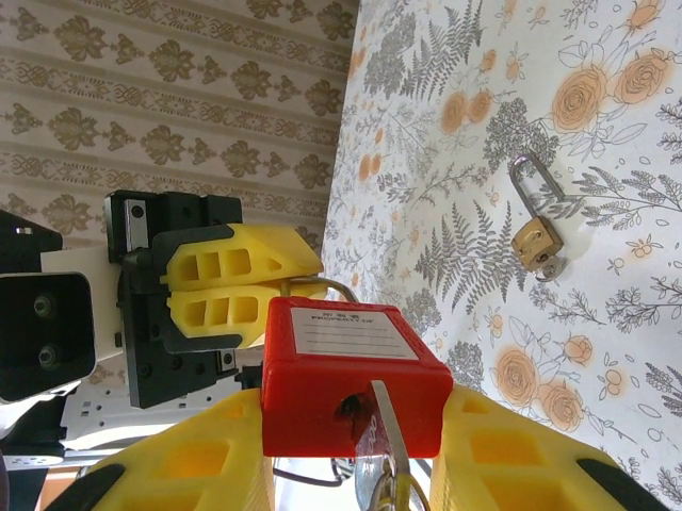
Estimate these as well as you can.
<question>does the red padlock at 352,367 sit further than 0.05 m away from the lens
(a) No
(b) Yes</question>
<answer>b</answer>
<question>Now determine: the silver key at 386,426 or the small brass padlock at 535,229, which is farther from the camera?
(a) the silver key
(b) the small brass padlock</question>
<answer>b</answer>
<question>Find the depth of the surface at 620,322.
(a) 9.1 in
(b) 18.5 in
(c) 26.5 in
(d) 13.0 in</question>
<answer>a</answer>
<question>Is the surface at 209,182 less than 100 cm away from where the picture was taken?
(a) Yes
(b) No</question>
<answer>a</answer>
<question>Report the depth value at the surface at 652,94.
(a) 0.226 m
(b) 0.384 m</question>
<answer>a</answer>
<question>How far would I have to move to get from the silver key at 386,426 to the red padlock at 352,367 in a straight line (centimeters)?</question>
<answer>1.4 cm</answer>
